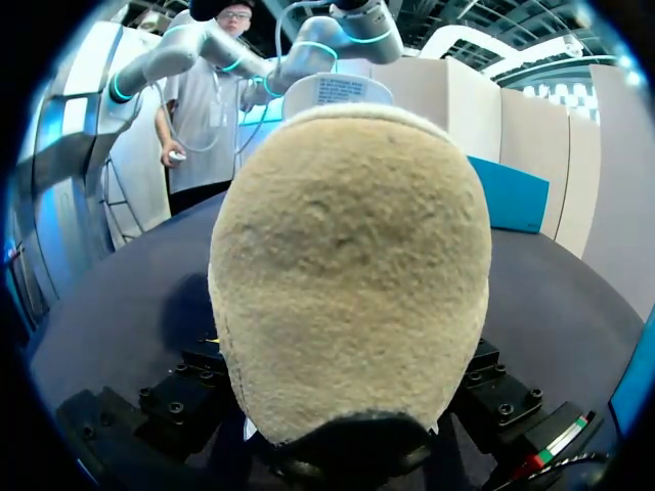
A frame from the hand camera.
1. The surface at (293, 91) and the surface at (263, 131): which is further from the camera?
The surface at (263, 131)
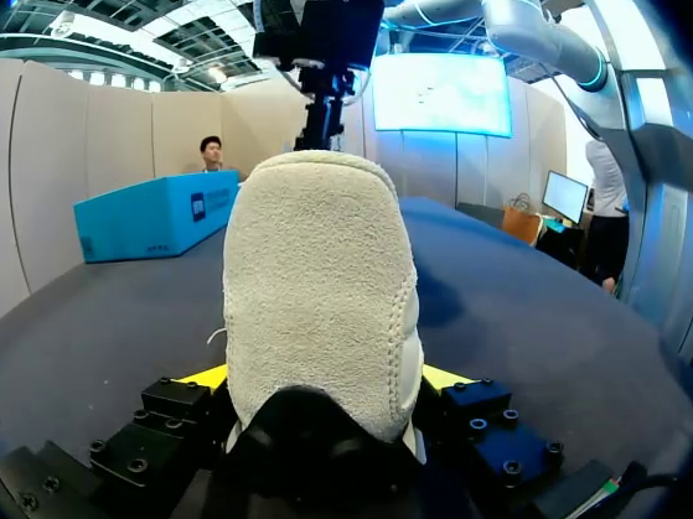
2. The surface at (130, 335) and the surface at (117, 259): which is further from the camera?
The surface at (117, 259)
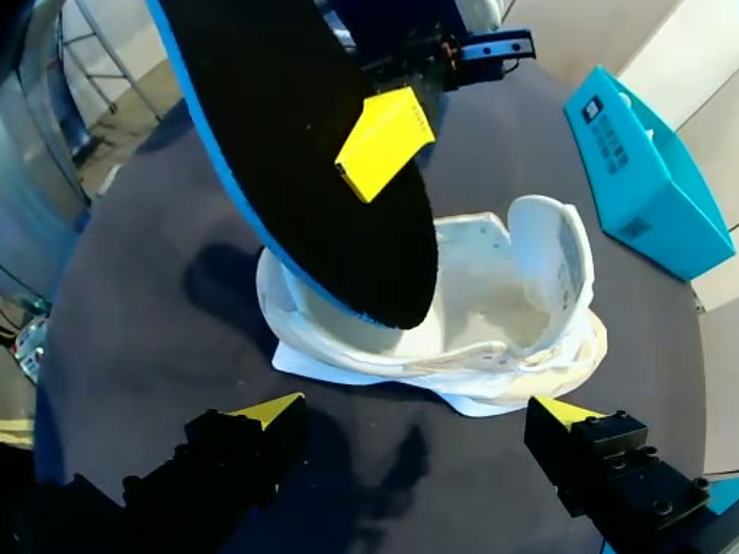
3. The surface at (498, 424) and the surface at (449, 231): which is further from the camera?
The surface at (498, 424)
